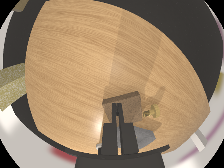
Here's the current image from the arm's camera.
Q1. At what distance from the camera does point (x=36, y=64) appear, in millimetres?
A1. 182 mm.

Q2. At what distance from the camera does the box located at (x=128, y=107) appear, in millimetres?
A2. 207 mm.

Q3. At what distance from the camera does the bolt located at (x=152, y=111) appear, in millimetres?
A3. 214 mm.

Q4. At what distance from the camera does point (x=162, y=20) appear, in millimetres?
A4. 691 mm.

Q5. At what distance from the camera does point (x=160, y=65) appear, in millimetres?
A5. 194 mm.

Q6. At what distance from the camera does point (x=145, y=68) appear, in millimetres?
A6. 197 mm.

